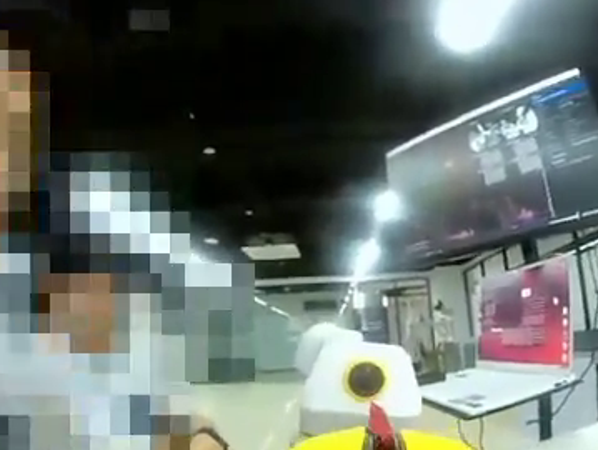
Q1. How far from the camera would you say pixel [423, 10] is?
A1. About 1719 mm from the camera.

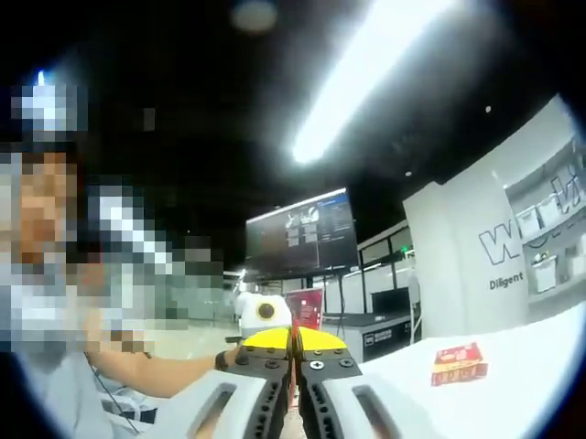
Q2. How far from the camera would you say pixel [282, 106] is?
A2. About 1586 mm from the camera.

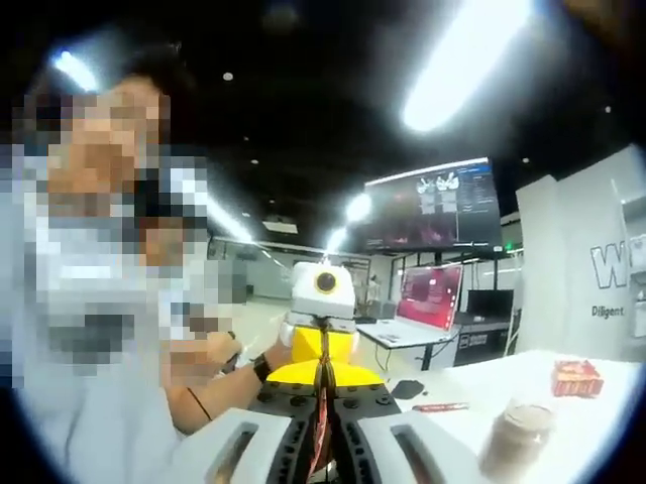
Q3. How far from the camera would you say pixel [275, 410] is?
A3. About 61 mm from the camera.

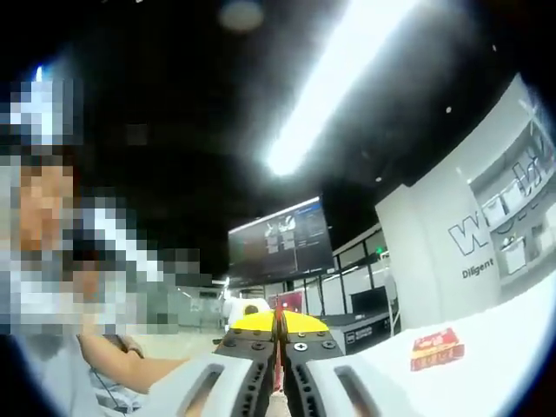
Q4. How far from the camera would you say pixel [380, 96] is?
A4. About 1371 mm from the camera.

